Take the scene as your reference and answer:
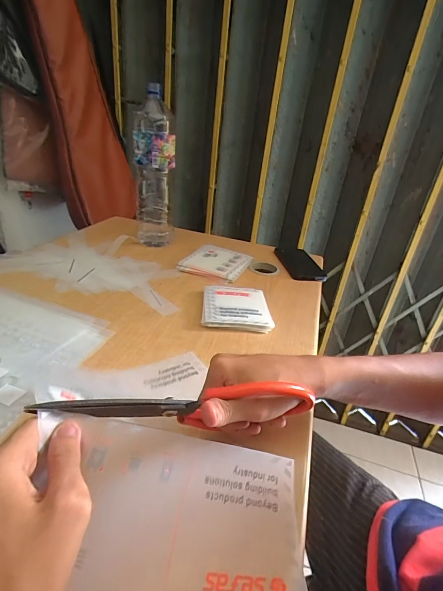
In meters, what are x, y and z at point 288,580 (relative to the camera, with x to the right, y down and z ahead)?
(0.046, 0.195, 0.222)

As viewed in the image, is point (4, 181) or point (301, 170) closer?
point (4, 181)

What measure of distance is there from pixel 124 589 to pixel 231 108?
3.323 feet

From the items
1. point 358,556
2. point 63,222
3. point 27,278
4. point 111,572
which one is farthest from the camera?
point 63,222

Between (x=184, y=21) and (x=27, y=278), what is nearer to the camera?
(x=27, y=278)

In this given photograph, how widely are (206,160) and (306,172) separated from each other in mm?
345

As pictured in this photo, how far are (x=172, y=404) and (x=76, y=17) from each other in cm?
90.0

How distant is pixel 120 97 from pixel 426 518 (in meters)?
1.16

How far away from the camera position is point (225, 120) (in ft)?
3.06

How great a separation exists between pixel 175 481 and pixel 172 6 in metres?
1.02

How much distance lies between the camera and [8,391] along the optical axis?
1.073 feet

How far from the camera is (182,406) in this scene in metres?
0.25

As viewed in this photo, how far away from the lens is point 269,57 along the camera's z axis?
2.742ft

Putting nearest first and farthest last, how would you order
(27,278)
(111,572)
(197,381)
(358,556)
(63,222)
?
(111,572)
(197,381)
(358,556)
(27,278)
(63,222)

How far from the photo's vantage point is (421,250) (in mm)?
1013

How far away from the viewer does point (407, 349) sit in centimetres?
114.1

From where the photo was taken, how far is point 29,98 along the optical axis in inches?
30.64

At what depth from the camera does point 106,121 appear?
0.88 metres

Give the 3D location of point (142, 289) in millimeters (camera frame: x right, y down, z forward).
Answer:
(-137, -11, 560)

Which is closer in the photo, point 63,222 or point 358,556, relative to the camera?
point 358,556

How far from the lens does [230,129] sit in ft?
3.16

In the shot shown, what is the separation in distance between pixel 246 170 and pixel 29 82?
636mm

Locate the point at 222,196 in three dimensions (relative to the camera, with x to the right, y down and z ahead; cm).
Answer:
(0.3, -33.7, 109.7)
